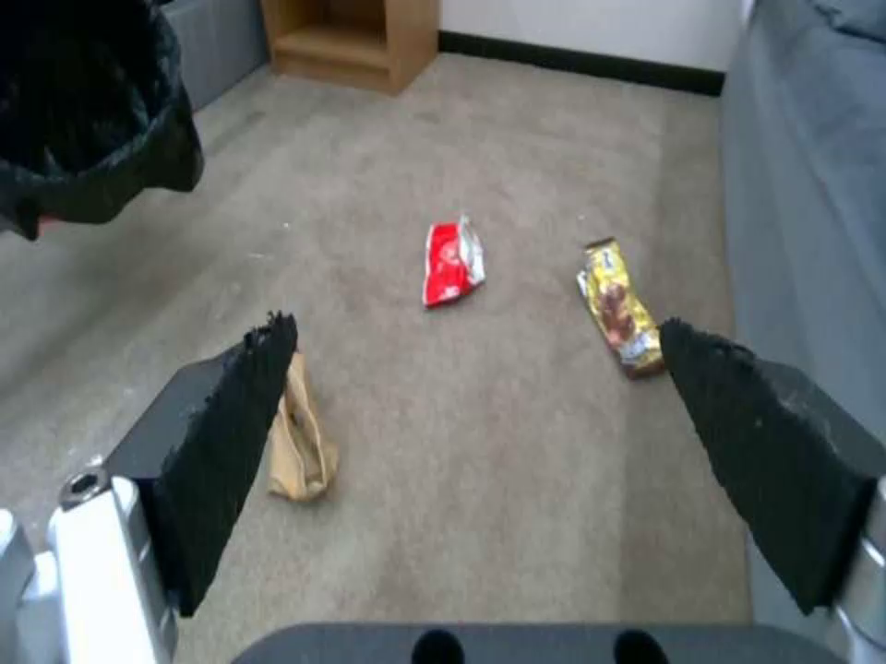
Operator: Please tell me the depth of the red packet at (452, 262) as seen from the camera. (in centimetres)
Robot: About 73 cm.
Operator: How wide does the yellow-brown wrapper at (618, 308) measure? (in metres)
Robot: About 0.07 m.
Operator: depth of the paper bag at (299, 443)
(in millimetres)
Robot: About 511 mm.
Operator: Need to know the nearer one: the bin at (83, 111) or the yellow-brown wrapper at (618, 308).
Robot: The bin.
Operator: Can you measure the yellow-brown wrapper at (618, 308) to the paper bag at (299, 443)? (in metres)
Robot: About 0.49 m.
